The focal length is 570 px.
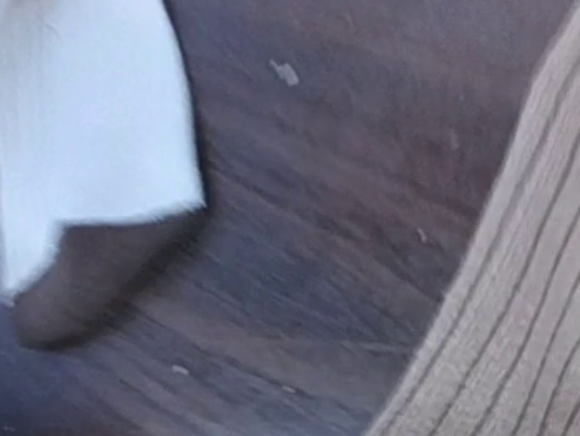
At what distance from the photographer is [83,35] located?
163mm

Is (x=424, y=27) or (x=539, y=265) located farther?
(x=424, y=27)

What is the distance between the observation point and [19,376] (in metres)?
0.148

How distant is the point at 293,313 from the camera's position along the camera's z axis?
0.112m

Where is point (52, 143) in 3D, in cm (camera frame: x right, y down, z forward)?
(-7.0, -2.2, 15.5)

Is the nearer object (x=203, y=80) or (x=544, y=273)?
(x=544, y=273)

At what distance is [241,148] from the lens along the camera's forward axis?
0.422ft

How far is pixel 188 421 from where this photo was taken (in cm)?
11.7

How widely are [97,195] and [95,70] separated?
4.5 centimetres

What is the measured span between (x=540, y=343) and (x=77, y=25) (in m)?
0.159

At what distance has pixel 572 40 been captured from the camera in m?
0.099

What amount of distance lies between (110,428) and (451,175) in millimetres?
99

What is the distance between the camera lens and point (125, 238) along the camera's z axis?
0.127 meters

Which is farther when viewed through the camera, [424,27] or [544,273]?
[424,27]

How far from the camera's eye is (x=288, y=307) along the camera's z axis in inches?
4.46

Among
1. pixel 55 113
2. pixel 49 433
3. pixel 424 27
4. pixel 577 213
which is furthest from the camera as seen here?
pixel 55 113

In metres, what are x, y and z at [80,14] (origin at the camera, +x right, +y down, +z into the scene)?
(-0.068, -0.066, 0.167)

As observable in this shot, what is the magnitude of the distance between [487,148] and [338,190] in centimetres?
3.1

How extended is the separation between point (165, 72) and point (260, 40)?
27mm

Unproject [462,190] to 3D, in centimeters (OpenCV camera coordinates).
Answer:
(3.2, -0.5, 10.3)

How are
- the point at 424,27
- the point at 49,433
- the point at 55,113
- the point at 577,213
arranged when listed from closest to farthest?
the point at 577,213, the point at 424,27, the point at 49,433, the point at 55,113

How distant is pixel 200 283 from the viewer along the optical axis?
125mm

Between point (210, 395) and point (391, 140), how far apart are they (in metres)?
0.066
